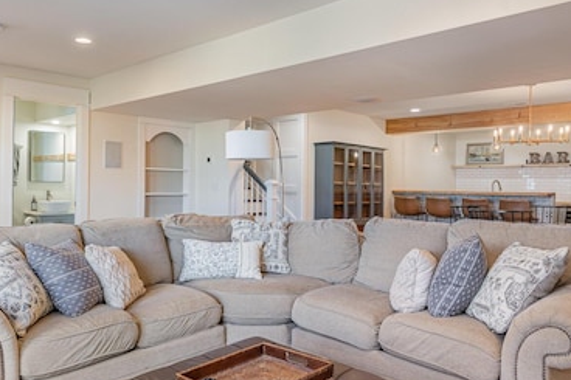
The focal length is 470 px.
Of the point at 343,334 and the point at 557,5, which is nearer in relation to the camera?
the point at 557,5

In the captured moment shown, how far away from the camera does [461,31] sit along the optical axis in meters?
2.58

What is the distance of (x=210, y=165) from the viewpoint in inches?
246

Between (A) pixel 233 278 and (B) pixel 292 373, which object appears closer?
(B) pixel 292 373

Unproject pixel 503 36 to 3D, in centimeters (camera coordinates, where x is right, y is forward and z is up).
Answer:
(122, 267, 87)

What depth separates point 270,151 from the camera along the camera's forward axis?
390 centimetres

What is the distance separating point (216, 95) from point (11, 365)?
9.70 ft

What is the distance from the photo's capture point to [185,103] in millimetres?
4860

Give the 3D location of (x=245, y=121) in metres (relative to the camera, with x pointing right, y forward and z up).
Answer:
(-0.55, 6.35, 0.93)

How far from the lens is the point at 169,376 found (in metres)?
1.88

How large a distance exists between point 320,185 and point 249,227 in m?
3.27

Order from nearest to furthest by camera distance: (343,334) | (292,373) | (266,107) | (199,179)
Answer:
1. (292,373)
2. (343,334)
3. (266,107)
4. (199,179)

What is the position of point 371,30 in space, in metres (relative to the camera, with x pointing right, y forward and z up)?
(0.52, 2.85, 0.97)

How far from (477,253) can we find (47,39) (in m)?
3.66

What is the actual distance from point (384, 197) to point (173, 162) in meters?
3.62

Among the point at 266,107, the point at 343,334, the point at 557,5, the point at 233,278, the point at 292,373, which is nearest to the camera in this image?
the point at 292,373

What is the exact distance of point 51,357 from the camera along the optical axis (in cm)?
214

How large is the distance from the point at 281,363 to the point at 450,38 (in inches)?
78.7

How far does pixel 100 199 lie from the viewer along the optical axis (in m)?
5.41

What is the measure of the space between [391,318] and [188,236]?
5.44 ft

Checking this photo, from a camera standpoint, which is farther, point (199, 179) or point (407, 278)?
point (199, 179)

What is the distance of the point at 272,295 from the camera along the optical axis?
2982 millimetres

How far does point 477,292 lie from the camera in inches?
98.3
